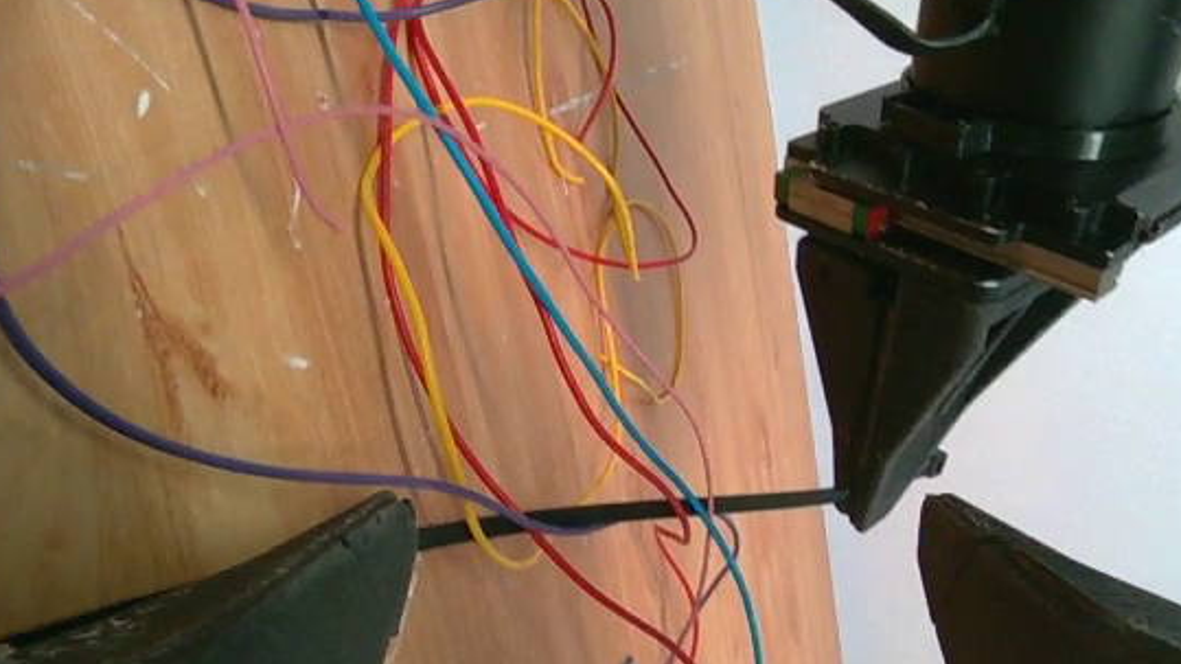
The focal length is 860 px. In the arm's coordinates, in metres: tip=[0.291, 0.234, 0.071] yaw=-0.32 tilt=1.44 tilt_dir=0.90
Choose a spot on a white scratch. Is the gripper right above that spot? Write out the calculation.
White scratch: pixel (73, 1)
Where the gripper would land: (381, 529)
Offset right in the picture ≈ -0.079 m
Offset up in the picture ≈ 0.058 m
Picture right, in the arm's axes = (cos(yaw), sin(yaw)) = (cos(-0.32), sin(-0.32)) = (0.949, -0.315)
Picture up, in the arm's axes = (-sin(yaw), cos(yaw)) = (0.315, 0.949)
Move = offset right × picture right + offset up × picture up = -0.079 × (0.949, -0.315) + 0.058 × (0.315, 0.949) = (-0.057, 0.080) m
Target = tip + move = (0.291, 0.234) + (-0.057, 0.080) = (0.234, 0.314) m
Distance to move = √((-0.057)² + 0.080²) = 0.098 m
Lined up (within 0.02 m)? 0.098 ≥ 0.02, so no
